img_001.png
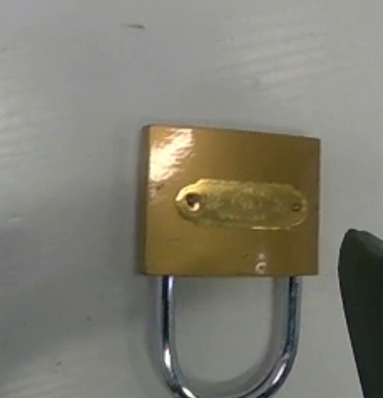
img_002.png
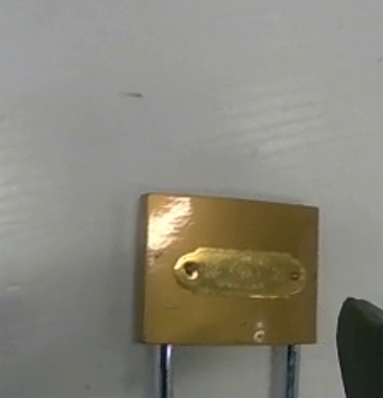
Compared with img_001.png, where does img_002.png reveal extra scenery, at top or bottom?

Top

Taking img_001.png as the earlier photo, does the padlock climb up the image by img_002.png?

No

